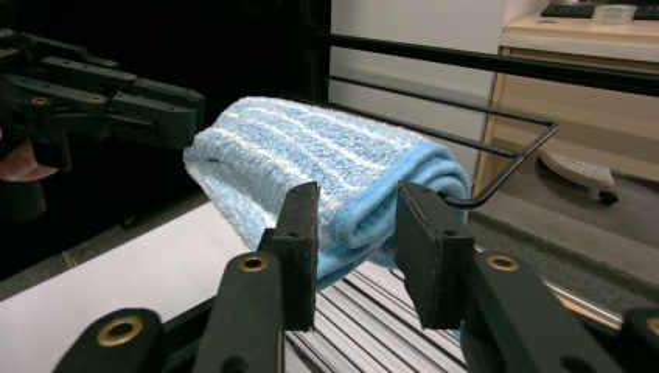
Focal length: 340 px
Operator: Which one is closer to the lens, the surface at (561,260) or the surface at (167,232), in this image? Tell me briefly.
Robot: The surface at (167,232) is the nearer one.
Operator: Which one is closer to the lens, the surface at (485,81) or the surface at (634,103), in this image? Tell me briefly.
Robot: The surface at (634,103) is the nearer one.
Operator: Which one is closer to the lens, the surface at (487,271) or the surface at (50,98), in this image? Tell me briefly.
Robot: The surface at (487,271) is the nearer one.
